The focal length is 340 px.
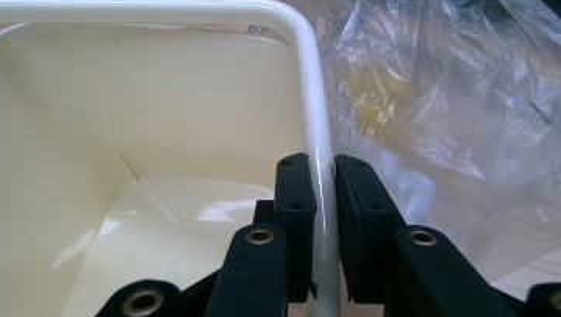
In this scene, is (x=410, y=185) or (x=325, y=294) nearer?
(x=325, y=294)

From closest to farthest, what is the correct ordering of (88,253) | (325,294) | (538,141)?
(325,294) → (538,141) → (88,253)

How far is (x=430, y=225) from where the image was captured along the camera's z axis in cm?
17.5

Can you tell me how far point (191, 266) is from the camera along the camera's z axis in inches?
9.43

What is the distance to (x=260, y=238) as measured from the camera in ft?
0.235

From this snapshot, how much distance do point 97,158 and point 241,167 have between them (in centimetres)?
10.3

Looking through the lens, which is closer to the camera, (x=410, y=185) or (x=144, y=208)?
(x=410, y=185)

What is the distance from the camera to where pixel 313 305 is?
0.263 feet

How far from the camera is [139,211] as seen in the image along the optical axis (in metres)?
0.261

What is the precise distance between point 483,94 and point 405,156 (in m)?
0.041

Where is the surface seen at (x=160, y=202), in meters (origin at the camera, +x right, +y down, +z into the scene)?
(-0.093, 0.034, 0.265)

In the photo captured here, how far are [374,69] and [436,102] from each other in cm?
3.0

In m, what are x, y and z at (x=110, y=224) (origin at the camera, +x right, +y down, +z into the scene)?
(-0.127, 0.049, 0.257)

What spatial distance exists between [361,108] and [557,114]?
74 millimetres

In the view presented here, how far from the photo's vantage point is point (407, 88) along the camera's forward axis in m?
0.144

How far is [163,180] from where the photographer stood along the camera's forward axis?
0.900 feet

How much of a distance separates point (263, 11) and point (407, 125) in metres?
0.083

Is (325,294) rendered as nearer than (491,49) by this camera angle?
Yes

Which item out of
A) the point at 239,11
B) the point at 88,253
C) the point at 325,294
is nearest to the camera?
the point at 325,294

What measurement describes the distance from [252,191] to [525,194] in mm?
181

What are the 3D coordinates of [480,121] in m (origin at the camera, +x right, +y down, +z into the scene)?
(0.082, -0.015, 0.137)

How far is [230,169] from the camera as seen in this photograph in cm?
26.1

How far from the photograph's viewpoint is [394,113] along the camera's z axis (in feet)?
0.474
